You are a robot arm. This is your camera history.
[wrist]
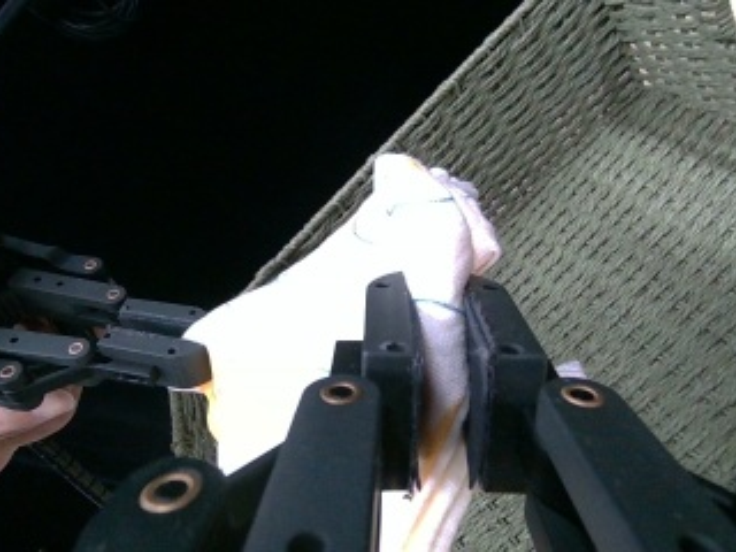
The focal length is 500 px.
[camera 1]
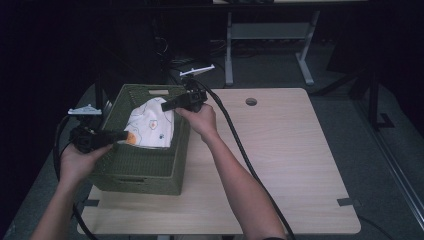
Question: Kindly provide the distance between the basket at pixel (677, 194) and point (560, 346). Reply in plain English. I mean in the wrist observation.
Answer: Roughly 114 mm in a straight line.

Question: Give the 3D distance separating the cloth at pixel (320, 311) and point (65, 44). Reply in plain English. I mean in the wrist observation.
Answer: Close to 792 mm.

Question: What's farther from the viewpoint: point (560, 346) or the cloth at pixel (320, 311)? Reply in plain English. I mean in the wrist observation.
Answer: Point (560, 346).

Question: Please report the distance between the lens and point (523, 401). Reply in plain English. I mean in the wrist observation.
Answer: About 80 mm from the camera.

